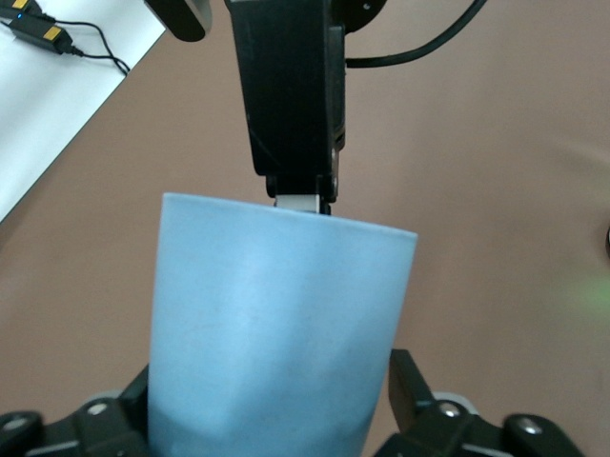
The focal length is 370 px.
Input: Are my fingertips within 150 millimetres of the light-blue cup?
a. Yes
b. No
Output: a. Yes
